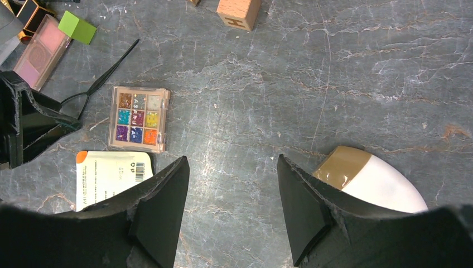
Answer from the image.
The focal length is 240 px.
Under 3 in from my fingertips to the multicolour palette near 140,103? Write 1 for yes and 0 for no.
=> 0
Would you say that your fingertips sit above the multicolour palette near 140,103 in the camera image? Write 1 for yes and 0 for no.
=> 0.
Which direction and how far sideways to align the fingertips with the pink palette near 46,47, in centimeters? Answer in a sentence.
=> For the fingers to line up with the pink palette near 46,47, the hand should shift 24.5 cm left.
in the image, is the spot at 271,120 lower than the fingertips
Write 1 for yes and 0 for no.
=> 0.
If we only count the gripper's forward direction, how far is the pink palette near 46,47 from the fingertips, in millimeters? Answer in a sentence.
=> Along the gripper's pointing direction, the pink palette near 46,47 lies ahead of the fingertips by 203 mm.
